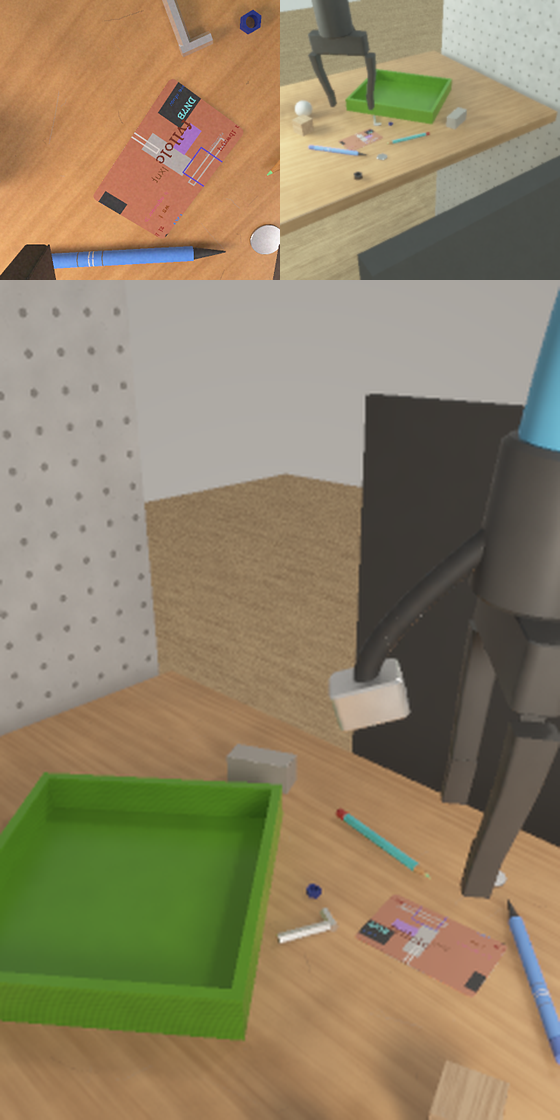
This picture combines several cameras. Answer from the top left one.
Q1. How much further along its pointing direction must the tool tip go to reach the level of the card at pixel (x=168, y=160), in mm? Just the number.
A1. 88

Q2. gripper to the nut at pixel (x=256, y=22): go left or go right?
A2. right

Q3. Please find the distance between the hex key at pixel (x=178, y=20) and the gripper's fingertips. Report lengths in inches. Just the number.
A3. 4.8

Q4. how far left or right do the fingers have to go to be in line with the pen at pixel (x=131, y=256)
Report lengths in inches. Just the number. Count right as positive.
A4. -0.8

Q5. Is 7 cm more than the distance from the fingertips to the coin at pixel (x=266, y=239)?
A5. no

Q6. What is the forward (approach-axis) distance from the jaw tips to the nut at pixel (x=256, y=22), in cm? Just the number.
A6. 9.6

